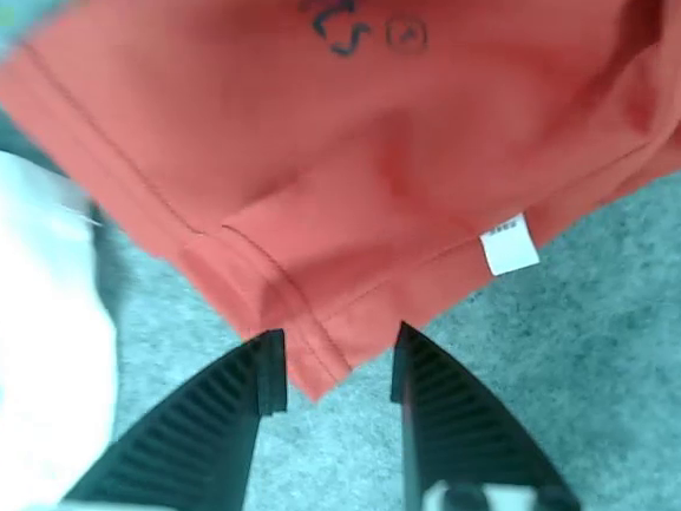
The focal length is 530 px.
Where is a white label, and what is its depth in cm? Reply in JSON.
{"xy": [509, 242], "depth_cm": 17.7}
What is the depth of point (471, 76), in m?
0.157
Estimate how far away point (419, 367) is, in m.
0.114
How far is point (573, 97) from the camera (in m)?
0.160
